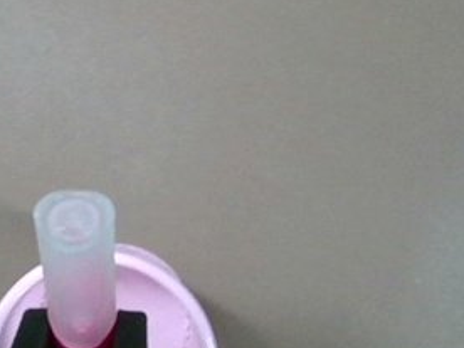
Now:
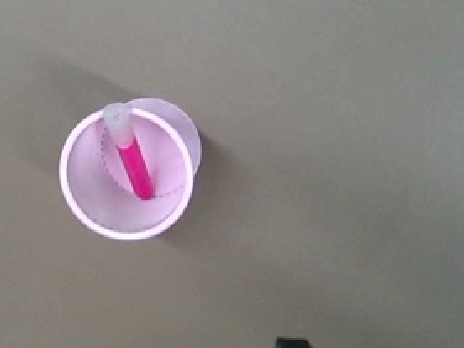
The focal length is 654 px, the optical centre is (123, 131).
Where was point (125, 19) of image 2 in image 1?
[70, 129]
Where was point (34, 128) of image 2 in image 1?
out of view
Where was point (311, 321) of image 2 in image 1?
out of view
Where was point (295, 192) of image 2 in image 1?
out of view
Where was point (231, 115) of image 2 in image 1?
[234, 262]
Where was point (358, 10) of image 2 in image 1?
[398, 104]
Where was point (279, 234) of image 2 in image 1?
out of view
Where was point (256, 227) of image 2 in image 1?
out of view
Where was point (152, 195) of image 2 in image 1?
out of view
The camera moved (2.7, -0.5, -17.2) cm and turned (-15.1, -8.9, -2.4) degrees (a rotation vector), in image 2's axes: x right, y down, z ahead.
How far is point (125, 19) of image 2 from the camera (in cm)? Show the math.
Match in image 1: (70, 129)
Lens distortion: small
Without the rotation = (70, 129) rotated by (15.1, 8.9, 2.4) degrees = (176, -48)
Disparity in y = -48 − 19 = -67 px
Pixels from centre = -48 − 131 = -179 px
Depth = (focal length × move down − pixels from centre × move ahead) ÷ disparity = (654 × (-0.5) − (-179) × (-17.2)) ÷ (-67) = (-327 − 3078.8) ÷ (-67) = -3405.8 ÷ (-67) = 50.8 cm
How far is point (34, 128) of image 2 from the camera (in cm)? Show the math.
Match in image 1: out of view, so can't triangulate
Depth ≈ 54.1 cm
